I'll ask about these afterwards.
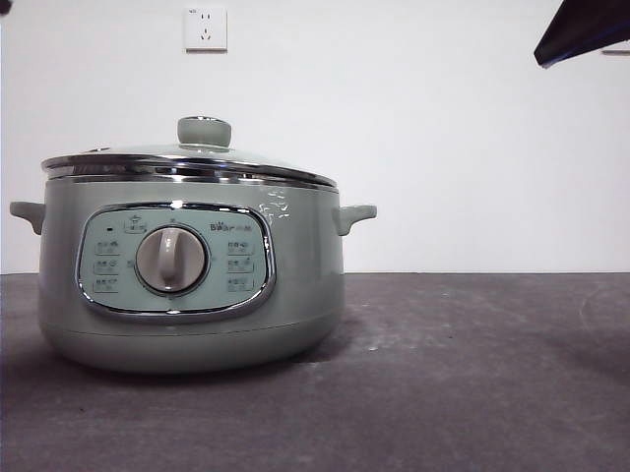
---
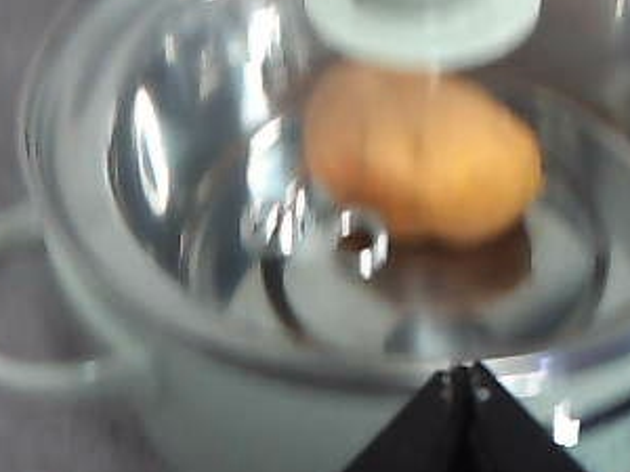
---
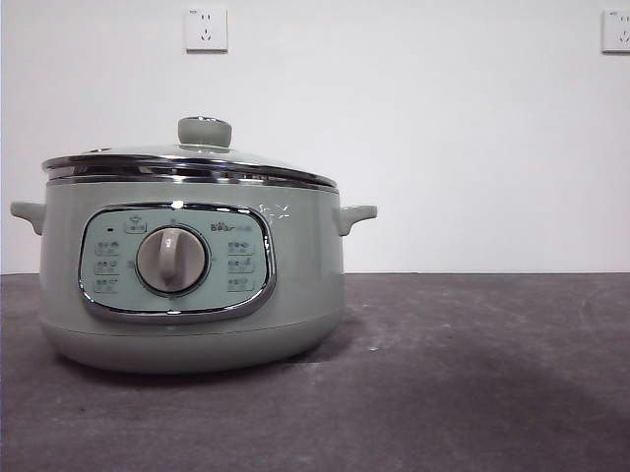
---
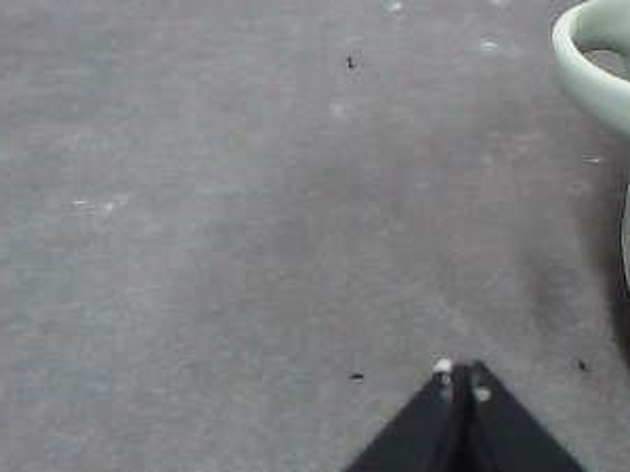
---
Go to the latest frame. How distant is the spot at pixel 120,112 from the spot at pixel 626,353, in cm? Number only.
29
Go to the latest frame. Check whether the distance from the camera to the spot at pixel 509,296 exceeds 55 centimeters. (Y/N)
N
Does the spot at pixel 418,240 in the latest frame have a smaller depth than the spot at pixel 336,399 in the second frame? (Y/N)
N
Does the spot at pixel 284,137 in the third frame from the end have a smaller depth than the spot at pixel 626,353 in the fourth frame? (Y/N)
N
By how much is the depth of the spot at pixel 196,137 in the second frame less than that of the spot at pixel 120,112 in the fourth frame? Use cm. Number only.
14
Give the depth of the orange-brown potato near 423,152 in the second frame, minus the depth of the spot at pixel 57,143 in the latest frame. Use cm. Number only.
-14
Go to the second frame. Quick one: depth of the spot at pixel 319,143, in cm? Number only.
34
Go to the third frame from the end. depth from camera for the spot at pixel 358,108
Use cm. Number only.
33
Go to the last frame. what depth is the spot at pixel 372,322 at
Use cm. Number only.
33
